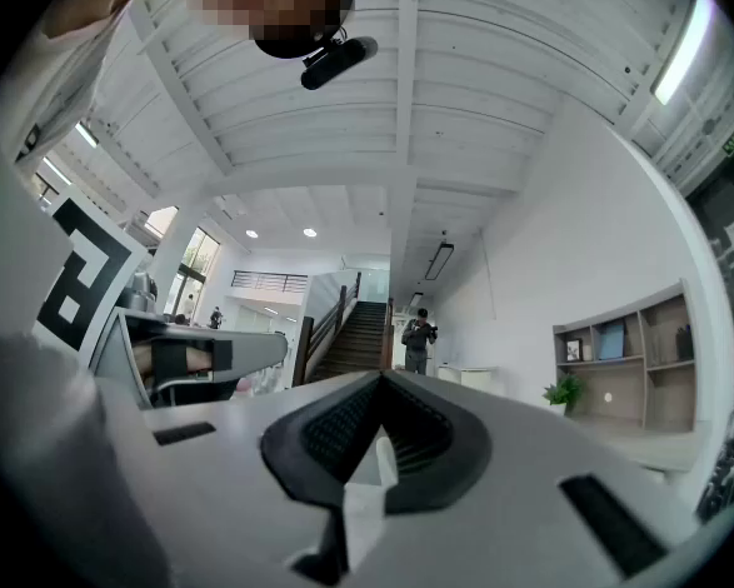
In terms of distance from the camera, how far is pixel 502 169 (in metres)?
1.342

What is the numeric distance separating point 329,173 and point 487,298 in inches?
91.53

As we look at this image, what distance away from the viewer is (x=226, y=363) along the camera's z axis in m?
0.100

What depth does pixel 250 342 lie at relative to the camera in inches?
4.61

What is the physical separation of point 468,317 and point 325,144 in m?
2.943

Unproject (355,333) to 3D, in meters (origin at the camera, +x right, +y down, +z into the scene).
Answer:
(-0.296, 1.023, 4.864)

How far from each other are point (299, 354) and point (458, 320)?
276.0 cm

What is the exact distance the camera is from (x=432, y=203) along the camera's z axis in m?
2.002

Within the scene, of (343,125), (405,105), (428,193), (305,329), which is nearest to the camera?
(405,105)

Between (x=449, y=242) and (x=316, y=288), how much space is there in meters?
2.493

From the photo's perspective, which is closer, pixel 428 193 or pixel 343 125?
pixel 343 125

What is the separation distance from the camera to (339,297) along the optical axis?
530.1 centimetres

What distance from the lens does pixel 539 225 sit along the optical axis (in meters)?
1.167

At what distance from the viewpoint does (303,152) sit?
5.064 ft

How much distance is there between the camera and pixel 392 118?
1158 mm

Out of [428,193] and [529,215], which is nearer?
[529,215]

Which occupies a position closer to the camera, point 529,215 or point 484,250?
point 529,215

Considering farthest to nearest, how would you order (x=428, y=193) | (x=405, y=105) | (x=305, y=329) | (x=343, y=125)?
(x=305, y=329) > (x=428, y=193) > (x=343, y=125) > (x=405, y=105)

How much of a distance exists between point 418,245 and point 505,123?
2.067m

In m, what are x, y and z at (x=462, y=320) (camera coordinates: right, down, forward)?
(1.603, 0.476, 2.966)

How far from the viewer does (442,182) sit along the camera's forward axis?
169.0 cm

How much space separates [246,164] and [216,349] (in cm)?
255.1

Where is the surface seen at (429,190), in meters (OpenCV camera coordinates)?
(0.680, -1.138, 1.834)
